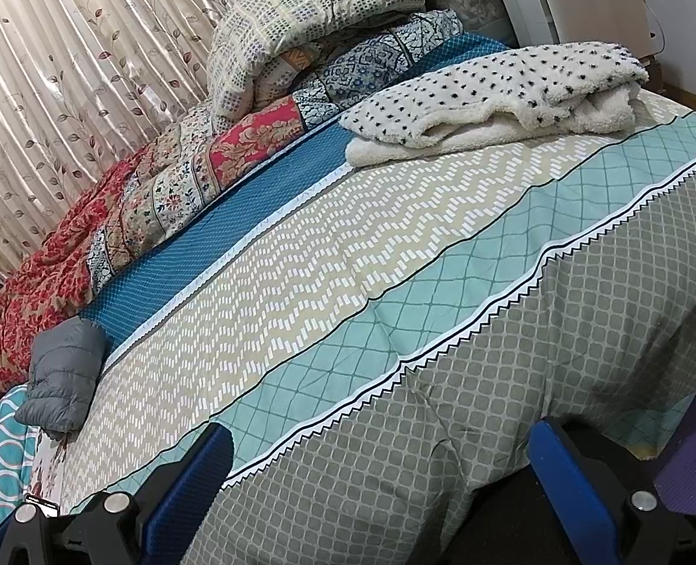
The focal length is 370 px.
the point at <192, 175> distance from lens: 82 centimetres.
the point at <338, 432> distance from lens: 28 centimetres.
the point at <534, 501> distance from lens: 19 centimetres.
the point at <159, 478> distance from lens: 8 centimetres.
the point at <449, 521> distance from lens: 22 centimetres.
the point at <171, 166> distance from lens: 88 centimetres.
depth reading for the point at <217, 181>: 82 centimetres.
